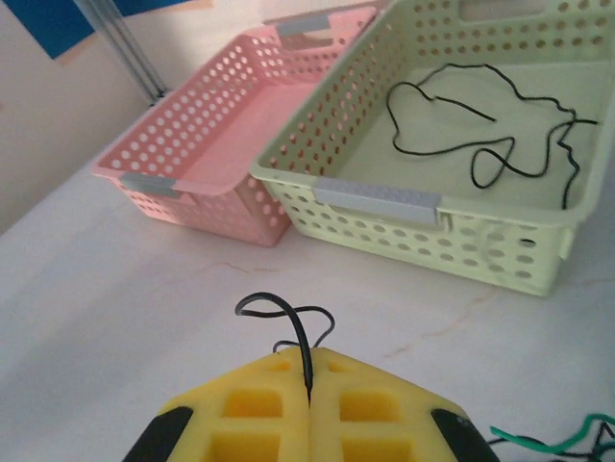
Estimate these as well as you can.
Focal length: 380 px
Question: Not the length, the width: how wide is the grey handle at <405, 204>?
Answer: 1.7 centimetres

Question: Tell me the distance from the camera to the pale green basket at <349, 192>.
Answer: 22.1 centimetres

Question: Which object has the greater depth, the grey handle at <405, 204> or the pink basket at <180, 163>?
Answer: The pink basket

